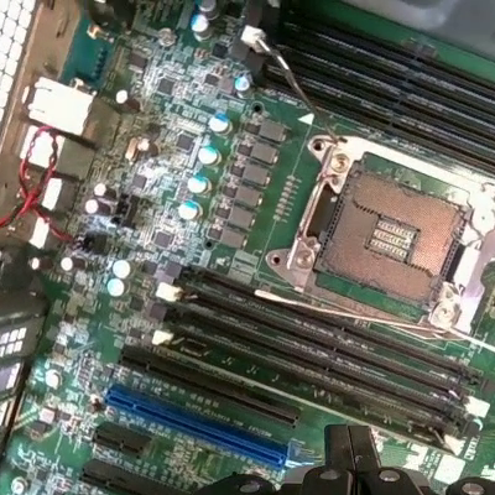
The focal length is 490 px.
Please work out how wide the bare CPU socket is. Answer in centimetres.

5.8 cm

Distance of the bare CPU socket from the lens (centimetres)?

22.7 cm

